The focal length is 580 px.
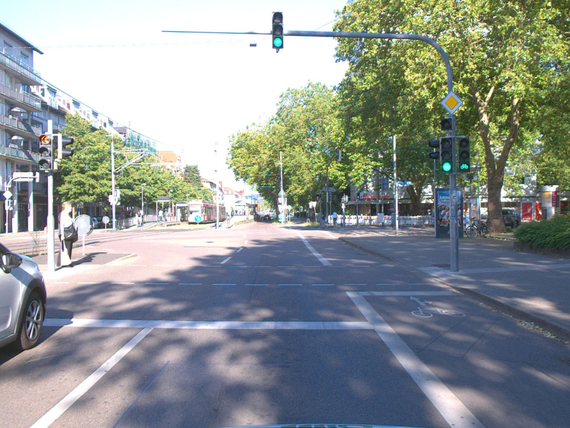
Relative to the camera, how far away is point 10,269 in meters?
5.71

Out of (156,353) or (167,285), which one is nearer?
(156,353)

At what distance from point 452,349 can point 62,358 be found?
4.34 m

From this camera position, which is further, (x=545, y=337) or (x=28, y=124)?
(x=28, y=124)

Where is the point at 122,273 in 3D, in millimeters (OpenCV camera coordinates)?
(-4063, 1400, 14458)

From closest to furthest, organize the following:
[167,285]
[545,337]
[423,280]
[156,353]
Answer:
1. [156,353]
2. [545,337]
3. [167,285]
4. [423,280]

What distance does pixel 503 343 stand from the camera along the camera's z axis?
693cm

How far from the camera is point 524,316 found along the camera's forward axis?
329 inches

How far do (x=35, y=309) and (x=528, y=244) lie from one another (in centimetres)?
1660

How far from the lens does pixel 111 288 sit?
449 inches

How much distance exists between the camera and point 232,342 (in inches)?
273

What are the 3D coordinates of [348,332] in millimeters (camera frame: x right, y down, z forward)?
(821, 1469, 7468)

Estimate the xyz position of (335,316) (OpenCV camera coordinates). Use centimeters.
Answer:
(77, 147, 869)

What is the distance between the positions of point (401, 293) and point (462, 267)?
4585 mm

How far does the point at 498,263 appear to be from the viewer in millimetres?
15456

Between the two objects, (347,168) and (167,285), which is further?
(347,168)

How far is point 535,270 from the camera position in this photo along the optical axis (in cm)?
1341

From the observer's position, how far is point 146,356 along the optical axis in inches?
247

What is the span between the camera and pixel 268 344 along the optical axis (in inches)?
273

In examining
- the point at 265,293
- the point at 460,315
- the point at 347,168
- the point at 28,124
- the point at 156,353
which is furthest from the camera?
the point at 347,168

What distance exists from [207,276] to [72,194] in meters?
62.3

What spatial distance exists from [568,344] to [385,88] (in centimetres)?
2509

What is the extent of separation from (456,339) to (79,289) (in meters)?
7.33
